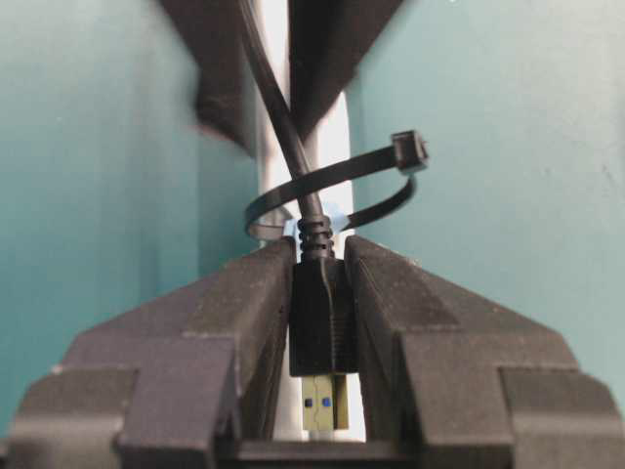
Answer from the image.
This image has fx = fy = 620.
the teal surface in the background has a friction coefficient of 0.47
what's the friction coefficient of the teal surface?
0.47
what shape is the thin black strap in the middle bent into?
a curved loop
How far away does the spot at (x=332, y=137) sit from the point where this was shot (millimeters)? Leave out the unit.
204
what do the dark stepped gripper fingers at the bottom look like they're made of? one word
plastic
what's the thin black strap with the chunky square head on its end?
a zip tie
